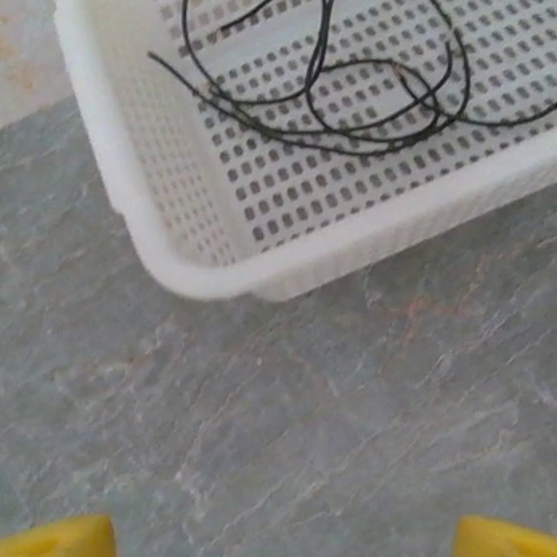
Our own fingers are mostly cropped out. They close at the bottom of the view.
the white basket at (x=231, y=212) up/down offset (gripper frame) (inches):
1.6 down
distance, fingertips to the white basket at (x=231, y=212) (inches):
12.0
